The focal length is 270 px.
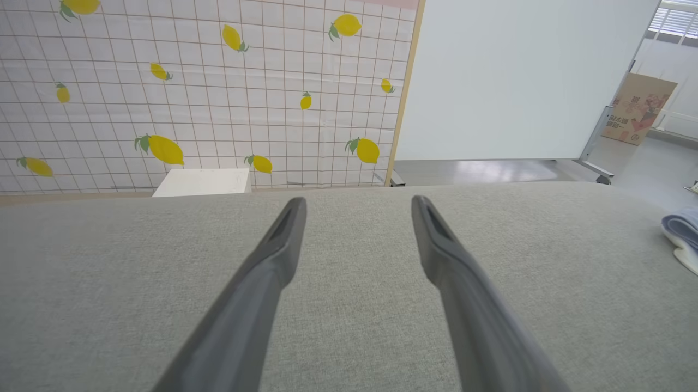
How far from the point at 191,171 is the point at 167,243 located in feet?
2.031

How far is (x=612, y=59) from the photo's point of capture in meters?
1.097

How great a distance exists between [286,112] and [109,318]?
0.650m

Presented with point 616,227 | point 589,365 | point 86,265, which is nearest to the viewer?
point 589,365

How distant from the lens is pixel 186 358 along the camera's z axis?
0.167 feet

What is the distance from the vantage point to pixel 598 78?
1131mm

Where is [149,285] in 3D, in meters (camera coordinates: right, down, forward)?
(-0.154, 0.077, 0.200)

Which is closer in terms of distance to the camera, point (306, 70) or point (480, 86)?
point (306, 70)

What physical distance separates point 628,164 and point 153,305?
2.329m

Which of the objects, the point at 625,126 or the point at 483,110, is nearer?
the point at 483,110

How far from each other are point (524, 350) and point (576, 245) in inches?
13.10

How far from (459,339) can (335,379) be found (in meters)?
0.128

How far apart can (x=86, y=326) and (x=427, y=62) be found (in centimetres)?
104.2

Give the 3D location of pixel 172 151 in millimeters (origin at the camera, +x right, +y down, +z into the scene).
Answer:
(-493, -98, 738)

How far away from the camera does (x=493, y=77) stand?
102.2 centimetres

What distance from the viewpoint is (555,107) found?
1162 millimetres

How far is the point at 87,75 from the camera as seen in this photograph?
600 millimetres

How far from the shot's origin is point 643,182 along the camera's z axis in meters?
1.345

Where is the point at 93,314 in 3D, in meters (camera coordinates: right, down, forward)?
(-0.177, 0.090, 0.175)

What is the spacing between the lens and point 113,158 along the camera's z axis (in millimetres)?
715

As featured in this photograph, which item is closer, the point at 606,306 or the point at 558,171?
the point at 606,306

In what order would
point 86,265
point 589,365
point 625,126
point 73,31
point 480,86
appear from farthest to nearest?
1. point 625,126
2. point 480,86
3. point 73,31
4. point 86,265
5. point 589,365

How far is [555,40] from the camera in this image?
3.268ft
